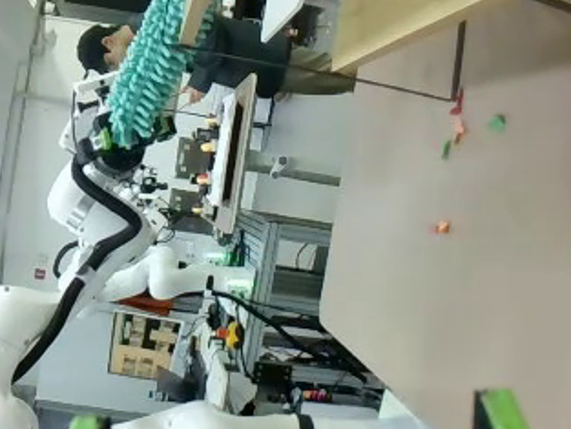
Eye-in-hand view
What is the depth value of point 323,371?
A) 2.52 m
B) 0.62 m
C) 1.25 m
Answer: A)
Camera-to-point 236,274 range?
A) 1.17 m
B) 2.46 m
C) 5.16 m
Answer: B)
How do point 8,35 and point 568,378 compare, which is closer to the camera?
A) point 568,378
B) point 8,35
Answer: A)
nearer the camera? point 157,342 or point 458,375
A) point 458,375
B) point 157,342
Answer: A)
Range to point 462,183?
A) 1.82 m
B) 0.47 m
C) 0.74 m
D) 1.16 m
Answer: C)
